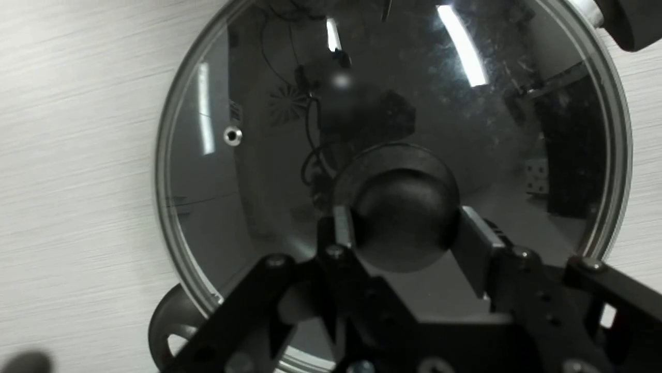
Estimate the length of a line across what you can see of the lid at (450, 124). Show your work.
Physical size: about 25.5 cm
Edges: (156, 166), (624, 100)
Size in pixels = sqrt((624 - 156)^2 + (166 - 100)^2) = 473 px
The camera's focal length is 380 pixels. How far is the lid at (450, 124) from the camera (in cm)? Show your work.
Depth = focal length * physical size / size in pixels = 380 * 25.5 / 473 = 20.5 cm
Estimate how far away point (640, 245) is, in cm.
33.0
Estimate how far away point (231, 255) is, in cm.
23.0
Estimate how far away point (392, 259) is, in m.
0.163
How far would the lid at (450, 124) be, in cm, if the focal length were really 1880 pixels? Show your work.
Depth = focal length * physical size / size in pixels = 1880 * 25.5 / 473 = 101.4 cm
